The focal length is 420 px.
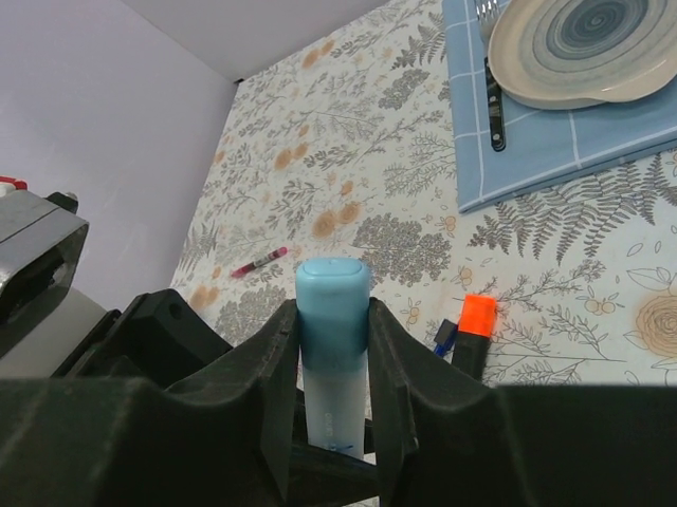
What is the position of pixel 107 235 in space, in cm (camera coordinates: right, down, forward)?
(-40.7, -4.1, 72.5)

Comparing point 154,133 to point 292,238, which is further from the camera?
point 154,133

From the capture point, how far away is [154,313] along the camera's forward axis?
0.538ft

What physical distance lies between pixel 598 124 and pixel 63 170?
750 millimetres

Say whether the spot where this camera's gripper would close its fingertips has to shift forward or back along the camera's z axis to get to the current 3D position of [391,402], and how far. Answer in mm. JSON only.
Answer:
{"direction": "back", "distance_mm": 74}

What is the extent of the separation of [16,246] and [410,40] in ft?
1.808

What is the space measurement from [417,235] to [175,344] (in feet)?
1.001

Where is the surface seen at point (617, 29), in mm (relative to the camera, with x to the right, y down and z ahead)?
(235, -194, 347)

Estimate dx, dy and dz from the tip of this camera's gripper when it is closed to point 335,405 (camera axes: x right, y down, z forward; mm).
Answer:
(0, 34, 2)

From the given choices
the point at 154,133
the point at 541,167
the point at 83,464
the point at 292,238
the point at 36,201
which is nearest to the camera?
the point at 83,464

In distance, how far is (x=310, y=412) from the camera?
0.158 meters

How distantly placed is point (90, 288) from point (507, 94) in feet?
2.280

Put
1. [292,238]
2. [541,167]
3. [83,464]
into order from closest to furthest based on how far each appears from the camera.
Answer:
[83,464]
[541,167]
[292,238]

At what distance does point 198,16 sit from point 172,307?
75.8cm

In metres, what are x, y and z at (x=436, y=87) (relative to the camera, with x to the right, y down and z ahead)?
(0.114, -0.201, 0.485)

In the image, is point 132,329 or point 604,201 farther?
point 604,201

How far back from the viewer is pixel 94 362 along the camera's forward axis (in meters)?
0.147

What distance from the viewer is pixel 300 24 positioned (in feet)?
2.343

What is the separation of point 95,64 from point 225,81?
0.264 metres

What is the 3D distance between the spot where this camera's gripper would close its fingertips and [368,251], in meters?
0.318

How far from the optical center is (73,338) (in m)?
0.156

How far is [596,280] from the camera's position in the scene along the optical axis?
303 millimetres

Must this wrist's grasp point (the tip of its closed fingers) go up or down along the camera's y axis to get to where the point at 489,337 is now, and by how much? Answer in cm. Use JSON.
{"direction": "down", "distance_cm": 4.5}

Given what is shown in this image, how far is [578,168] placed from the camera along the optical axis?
326 mm

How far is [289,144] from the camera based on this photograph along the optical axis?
66.0 centimetres

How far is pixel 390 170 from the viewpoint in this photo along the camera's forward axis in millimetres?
486

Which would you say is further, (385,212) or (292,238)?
(292,238)
